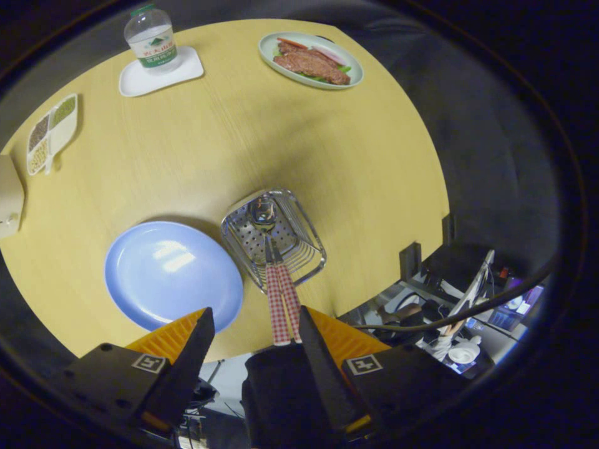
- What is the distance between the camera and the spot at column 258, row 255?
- It's 10.9 inches away.
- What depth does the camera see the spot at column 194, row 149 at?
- 9.4 inches, roughly.
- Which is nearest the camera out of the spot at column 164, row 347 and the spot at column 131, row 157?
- The spot at column 164, row 347, by the look of it.
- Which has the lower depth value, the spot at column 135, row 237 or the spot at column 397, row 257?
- The spot at column 135, row 237 is the nearer one.
